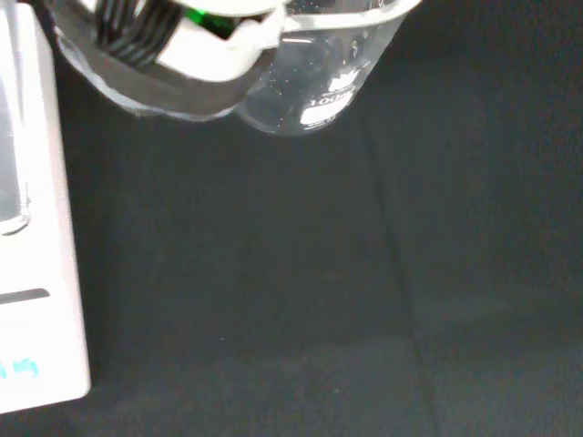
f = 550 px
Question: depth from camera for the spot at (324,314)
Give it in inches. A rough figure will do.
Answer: 15 inches

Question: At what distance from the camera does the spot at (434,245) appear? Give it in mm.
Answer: 413 millimeters

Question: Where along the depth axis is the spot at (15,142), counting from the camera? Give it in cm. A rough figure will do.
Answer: 30 centimeters

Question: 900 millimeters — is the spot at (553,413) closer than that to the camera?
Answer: yes

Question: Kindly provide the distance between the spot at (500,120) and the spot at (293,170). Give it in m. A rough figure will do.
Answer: 0.18 meters

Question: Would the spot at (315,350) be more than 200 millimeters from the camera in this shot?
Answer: yes

